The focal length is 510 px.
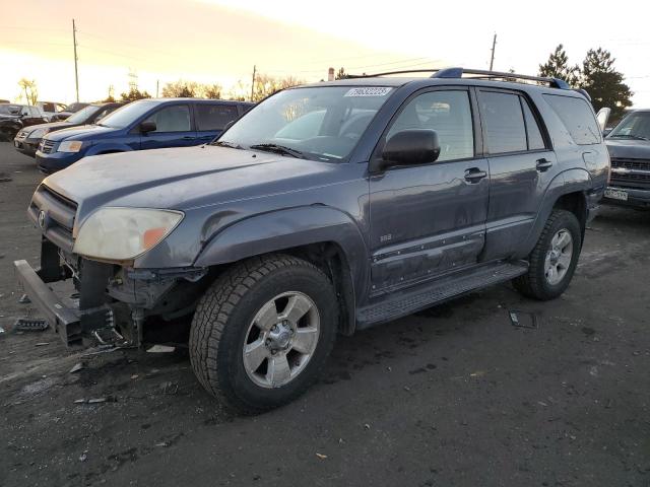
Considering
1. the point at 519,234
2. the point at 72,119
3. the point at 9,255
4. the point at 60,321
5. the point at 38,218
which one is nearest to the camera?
the point at 60,321

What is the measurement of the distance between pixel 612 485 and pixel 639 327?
7.78ft

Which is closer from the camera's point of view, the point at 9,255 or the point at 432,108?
the point at 432,108

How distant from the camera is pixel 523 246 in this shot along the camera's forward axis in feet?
14.4

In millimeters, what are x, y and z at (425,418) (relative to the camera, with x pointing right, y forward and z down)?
(568, 2885, 995)

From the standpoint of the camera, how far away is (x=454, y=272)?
384 cm

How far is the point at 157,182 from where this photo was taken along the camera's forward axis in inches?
109

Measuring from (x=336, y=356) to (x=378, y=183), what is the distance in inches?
51.0

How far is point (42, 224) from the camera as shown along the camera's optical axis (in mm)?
3080

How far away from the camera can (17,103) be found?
21672 millimetres

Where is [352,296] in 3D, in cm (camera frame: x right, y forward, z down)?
(17, 308, 32)

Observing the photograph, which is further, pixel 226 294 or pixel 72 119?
pixel 72 119

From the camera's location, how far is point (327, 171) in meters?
2.96

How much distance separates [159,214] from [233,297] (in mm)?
541

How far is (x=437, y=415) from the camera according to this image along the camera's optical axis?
292 cm

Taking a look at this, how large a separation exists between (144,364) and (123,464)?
3.34ft

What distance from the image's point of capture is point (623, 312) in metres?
4.64

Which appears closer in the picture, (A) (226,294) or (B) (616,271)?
(A) (226,294)

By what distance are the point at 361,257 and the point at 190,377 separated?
133cm

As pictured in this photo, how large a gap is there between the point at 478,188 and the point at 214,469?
2.60 meters

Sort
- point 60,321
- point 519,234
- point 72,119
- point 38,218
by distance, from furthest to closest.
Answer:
1. point 72,119
2. point 519,234
3. point 38,218
4. point 60,321

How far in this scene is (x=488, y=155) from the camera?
12.7 ft

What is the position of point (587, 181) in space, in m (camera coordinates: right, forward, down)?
(2.48, 4.80, -0.59)
